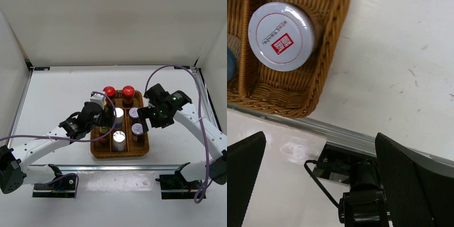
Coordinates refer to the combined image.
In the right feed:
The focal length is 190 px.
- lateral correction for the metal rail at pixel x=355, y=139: Right.
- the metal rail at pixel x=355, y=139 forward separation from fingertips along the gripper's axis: 12.0 centimeters.
